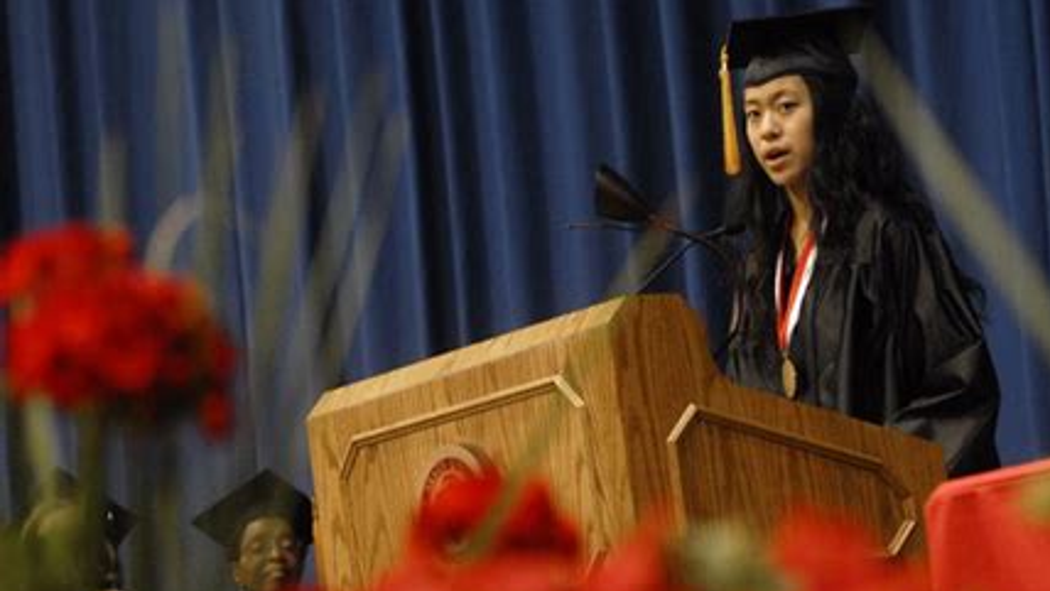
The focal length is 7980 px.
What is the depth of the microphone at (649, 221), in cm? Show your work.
Opposite edges: (594, 203), (738, 268)
Real span across the line of sight ≈ 25.7 cm
Apparent span = √((738 − 594)² + (268 − 203)²) = 158 px
Depth = focal length × real span / apparent span = 7980 × 25.7 / 158 = 1298.0 cm
